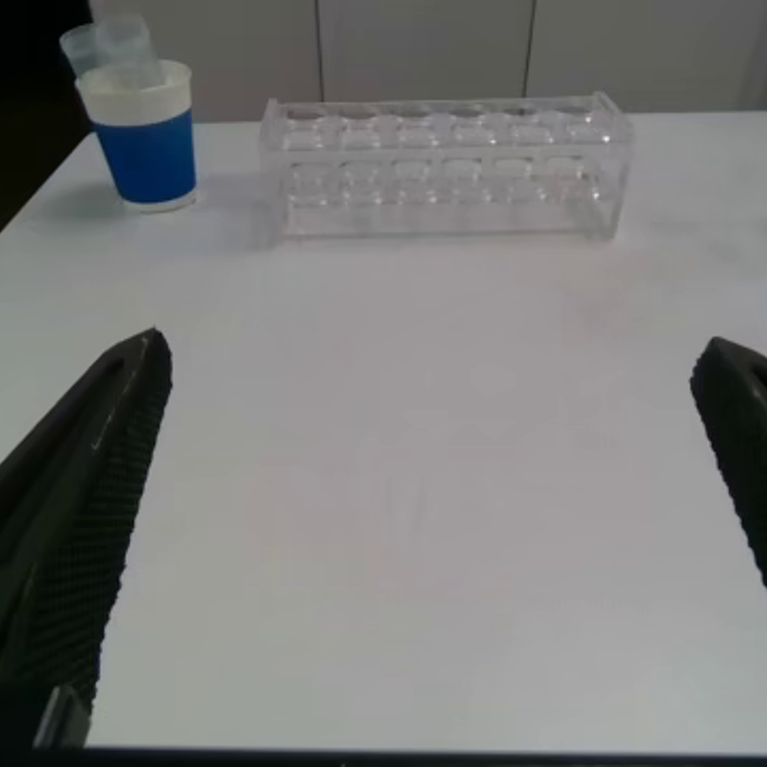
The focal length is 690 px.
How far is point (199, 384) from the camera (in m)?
0.36
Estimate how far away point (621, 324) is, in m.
0.39
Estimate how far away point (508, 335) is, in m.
0.39
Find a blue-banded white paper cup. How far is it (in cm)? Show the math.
Location: (139, 116)
Opposite edges: (135, 89), (148, 212)
Span in pixels = sqrt((148 - 135)^2 + (212 - 89)^2) = 124 px
Real span ≈ 8.6 cm
Distance = focal length * real span / span in pixels = 690 * 8.6 / 124 = 47.9 cm
